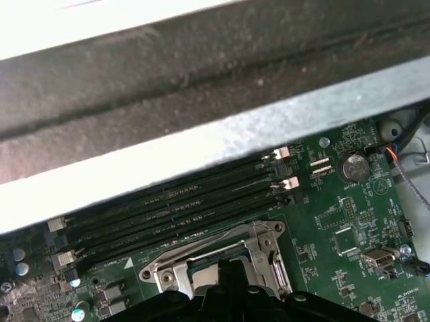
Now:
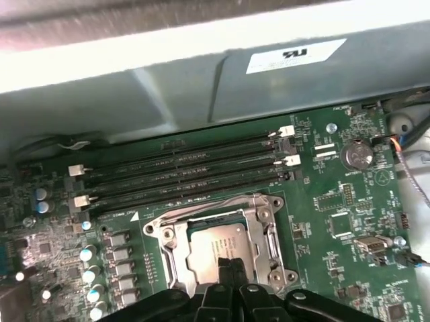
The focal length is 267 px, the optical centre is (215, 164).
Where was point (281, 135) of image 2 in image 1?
[275, 157]
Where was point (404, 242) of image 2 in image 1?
[409, 250]
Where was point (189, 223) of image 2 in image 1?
[188, 262]
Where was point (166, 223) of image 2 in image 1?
[164, 266]
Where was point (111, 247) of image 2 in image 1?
[105, 300]
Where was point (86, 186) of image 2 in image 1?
[70, 239]
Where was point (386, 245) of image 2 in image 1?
[394, 258]
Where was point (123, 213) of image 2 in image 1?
[115, 261]
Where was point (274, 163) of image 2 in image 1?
[271, 186]
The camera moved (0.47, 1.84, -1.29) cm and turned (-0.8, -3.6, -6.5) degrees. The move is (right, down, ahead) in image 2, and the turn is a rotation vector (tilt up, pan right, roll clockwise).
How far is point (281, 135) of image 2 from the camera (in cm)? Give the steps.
Match in image 1: (275, 157)
Lens distortion: small
Without the rotation = (275, 157) rotated by (0.8, 3.6, 6.5) degrees = (294, 161)
Parallax in y = 161 − 135 = 26 px
Pixels from centre = 161 − 164 = -3 px
Depth = (focal length × move down − pixels from centre × move ahead) / parallax = (267 × 1.84 − (-3) × (-1.29)) / 26 = (491.28 − 3.87) / 26 = 487.41 / 26 = 18.7 cm
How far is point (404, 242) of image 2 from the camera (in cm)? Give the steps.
Match in image 1: (409, 250)
Lens distortion: small
Without the rotation = (409, 250) rotated by (0.8, 3.6, 6.5) degrees = (423, 273)
Parallax in y = 273 − 242 = 31 px
Pixels from centre = 273 − 164 = 109 px
Depth = (focal length × move down − pixels from centre × move ahead) / parallax = (267 × 1.84 − 109 × (-1.29)) / 31 = (491.28 − (-140.61)) / 31 = 631.89 / 31 = 20.4 cm
